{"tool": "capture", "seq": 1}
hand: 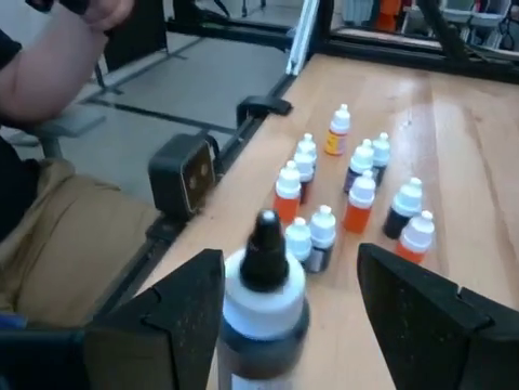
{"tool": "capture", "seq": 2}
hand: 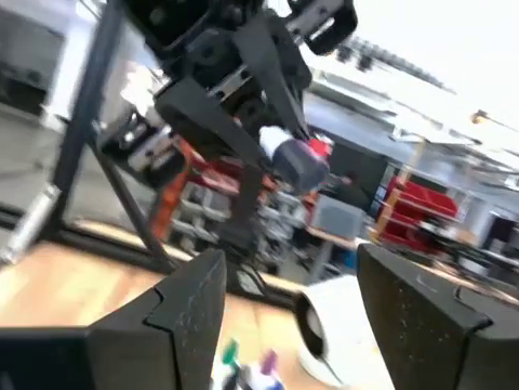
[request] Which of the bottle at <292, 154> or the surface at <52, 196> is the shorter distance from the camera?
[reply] the bottle at <292, 154>
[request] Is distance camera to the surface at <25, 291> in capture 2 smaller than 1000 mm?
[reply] yes
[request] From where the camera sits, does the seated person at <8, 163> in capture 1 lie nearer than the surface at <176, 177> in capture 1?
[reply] no
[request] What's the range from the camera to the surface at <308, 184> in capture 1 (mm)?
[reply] 274 mm
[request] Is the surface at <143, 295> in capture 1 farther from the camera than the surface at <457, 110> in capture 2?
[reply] no
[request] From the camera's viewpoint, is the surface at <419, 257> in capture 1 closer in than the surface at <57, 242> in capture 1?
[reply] yes
